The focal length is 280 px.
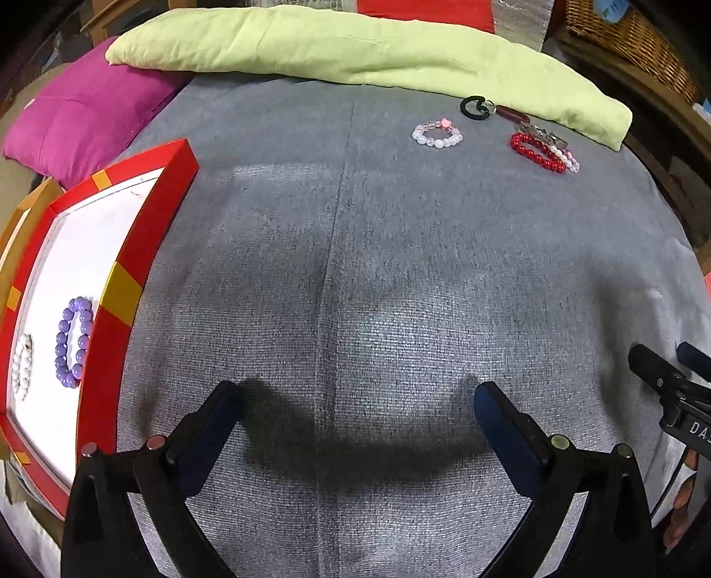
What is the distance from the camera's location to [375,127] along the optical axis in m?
0.217

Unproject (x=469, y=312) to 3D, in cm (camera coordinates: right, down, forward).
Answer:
(5.5, 1.1, 12.4)

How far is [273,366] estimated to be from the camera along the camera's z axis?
11.2 cm

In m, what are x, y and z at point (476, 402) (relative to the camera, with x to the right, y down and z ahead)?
(0.051, 0.047, 0.099)

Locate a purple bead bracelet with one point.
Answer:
(73, 343)

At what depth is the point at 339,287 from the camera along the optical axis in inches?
5.19

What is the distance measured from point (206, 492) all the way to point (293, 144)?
24.2 cm

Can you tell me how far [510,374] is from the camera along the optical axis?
0.108m

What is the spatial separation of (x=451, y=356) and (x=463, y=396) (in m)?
0.019

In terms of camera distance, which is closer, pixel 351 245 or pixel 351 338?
pixel 351 338

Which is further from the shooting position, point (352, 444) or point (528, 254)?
point (528, 254)

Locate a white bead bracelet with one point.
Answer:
(22, 367)

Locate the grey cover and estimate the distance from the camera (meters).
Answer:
[378,266], 0.138 meters

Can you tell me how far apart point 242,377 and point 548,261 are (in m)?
0.184

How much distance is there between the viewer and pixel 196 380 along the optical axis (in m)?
0.107

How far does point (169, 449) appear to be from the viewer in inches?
2.18

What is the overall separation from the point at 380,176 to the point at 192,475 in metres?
0.192

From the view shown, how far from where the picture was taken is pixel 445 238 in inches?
5.83

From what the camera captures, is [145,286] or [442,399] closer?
[442,399]

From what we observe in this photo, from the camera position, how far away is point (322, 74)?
0.919 ft
